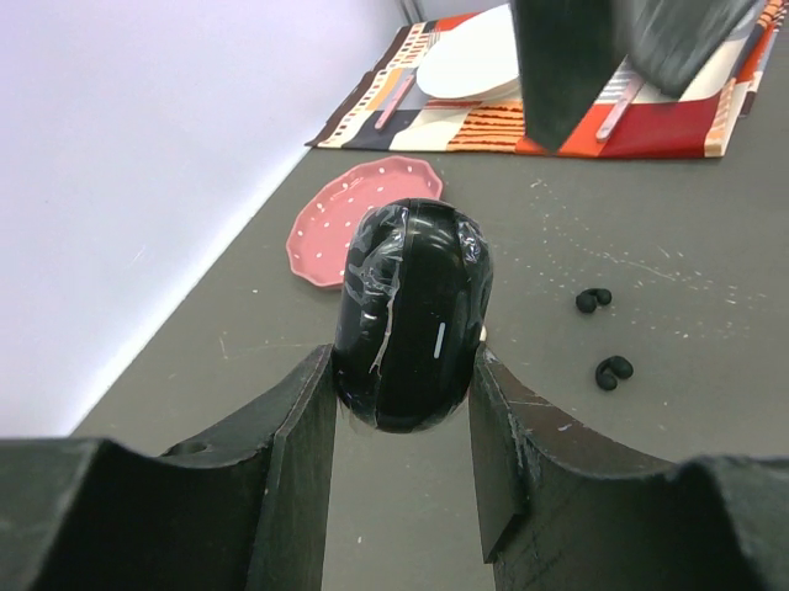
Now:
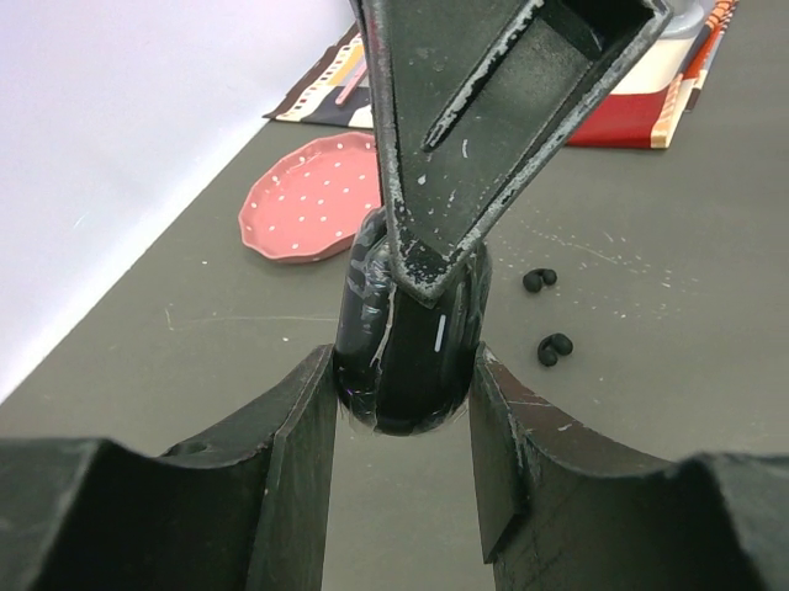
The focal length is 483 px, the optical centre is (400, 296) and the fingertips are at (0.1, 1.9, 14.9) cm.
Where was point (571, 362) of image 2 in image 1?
[632, 386]
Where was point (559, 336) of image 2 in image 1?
[617, 359]
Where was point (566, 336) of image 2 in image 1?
[625, 359]
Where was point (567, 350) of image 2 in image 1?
[627, 373]
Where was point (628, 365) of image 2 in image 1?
[694, 388]
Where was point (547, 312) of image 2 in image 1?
[604, 333]
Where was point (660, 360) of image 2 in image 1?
[729, 382]
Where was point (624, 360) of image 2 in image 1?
[690, 383]
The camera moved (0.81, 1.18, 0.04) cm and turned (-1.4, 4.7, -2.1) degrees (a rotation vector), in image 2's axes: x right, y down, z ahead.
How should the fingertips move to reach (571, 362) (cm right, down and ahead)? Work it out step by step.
Same point in image 1: (632, 386)
Lens distortion: small
With the camera's turn undone = (632, 386) rotated by (1.4, -4.7, 2.1) degrees = (581, 378)
Disparity in y = 378 − 362 = 16 px
Pixels from centre = 378 − 296 = 82 px
Depth = (focal length × move down − pixels from centre × move ahead) / disparity = (483 × 1.18 − 82 × 0.04) / 16 = (569.94 − 3.28) / 16 = 566.66 / 16 = 35.4 cm
Right of the camera = (x − centre x) × depth / focal length = (571 − 400) × 35.4 / 483 = 12.5 cm
Down from the camera = (y − centre y) × depth / focal length = (362 − 296) × 35.4 / 483 = 4.8 cm
Offset = (right, down, depth) − fingertips = (12.5, 4.8, 35.4) − (0.1, 1.9, 14.9) = (12.4, 2.9, 20.5) cm
Would the fingertips close on that exact spot? no
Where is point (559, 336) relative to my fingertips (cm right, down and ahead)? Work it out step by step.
Same point in image 1: (617, 359)
Lens distortion: small
With the camera's turn undone = (617, 359) rotated by (1.4, -4.7, 2.1) degrees = (568, 352)
Disparity in y = 352 − 336 = 16 px
Pixels from centre = 352 − 296 = 56 px
Depth = (focal length × move down − pixels from centre × move ahead) / disparity = (483 × 1.18 − 56 × 0.04) / 16 = (569.94 − 2.24) / 16 = 567.7 / 16 = 35.5 cm
Right of the camera = (x − centre x) × depth / focal length = (559 − 400) × 35.5 / 483 = 11.7 cm
Down from the camera = (y − centre y) × depth / focal length = (336 − 296) × 35.5 / 483 = 2.9 cm
Offset = (right, down, depth) − fingertips = (11.7, 2.9, 35.5) − (0.1, 1.9, 14.9) = (11.6, 1.0, 20.6) cm
Would the fingertips close on that exact spot? no
